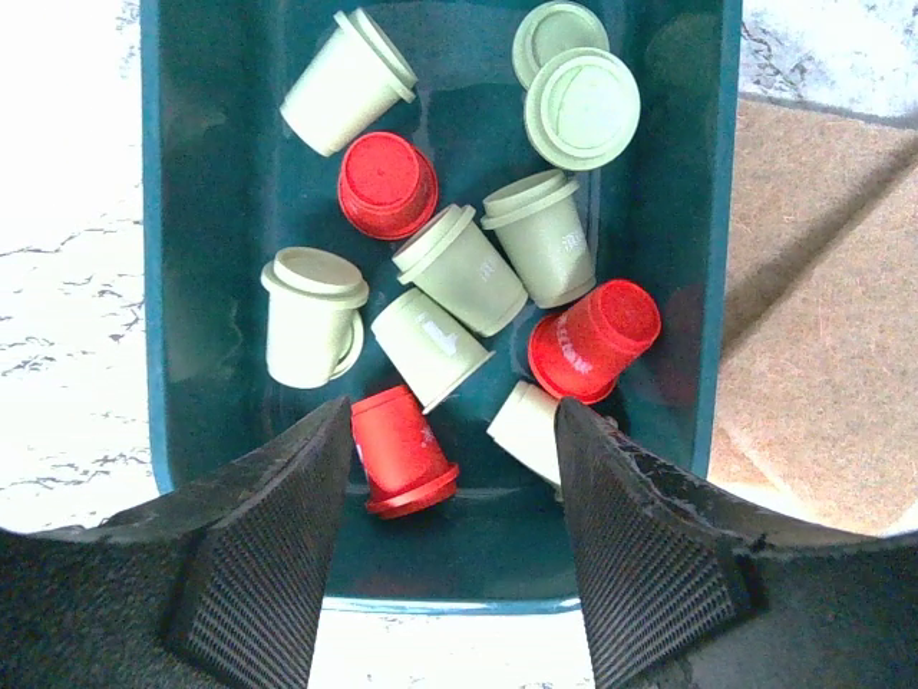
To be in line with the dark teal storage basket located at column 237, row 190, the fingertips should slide 0.07 m left.
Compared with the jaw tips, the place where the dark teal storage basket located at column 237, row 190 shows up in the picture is higher.
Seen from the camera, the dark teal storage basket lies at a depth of 0.20 m.
